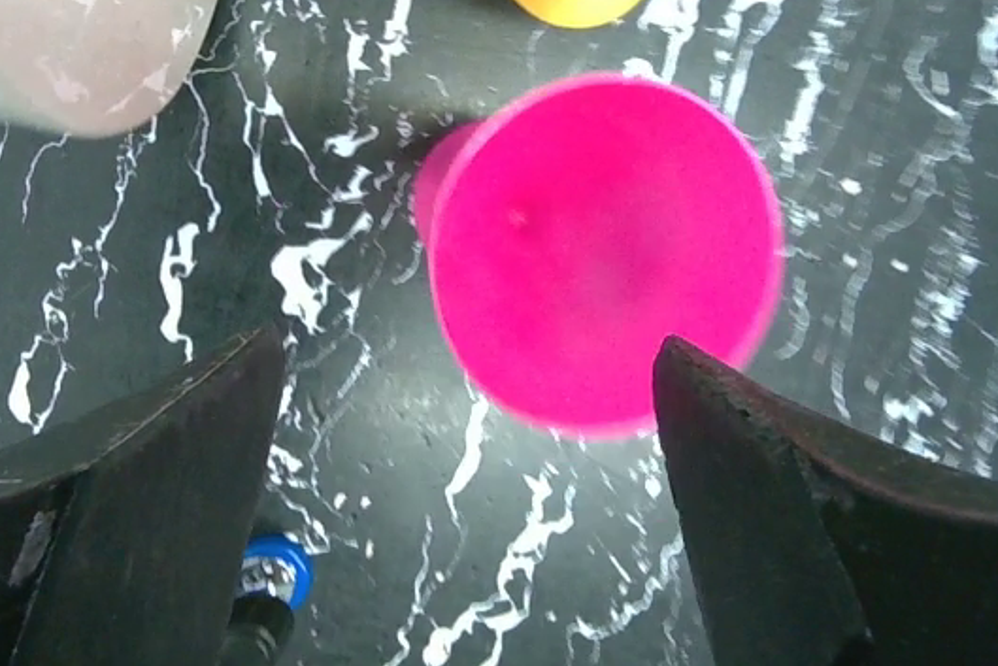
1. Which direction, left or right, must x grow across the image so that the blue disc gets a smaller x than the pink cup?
right
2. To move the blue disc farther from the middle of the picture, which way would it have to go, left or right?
left
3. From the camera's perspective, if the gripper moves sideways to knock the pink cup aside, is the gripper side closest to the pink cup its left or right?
right
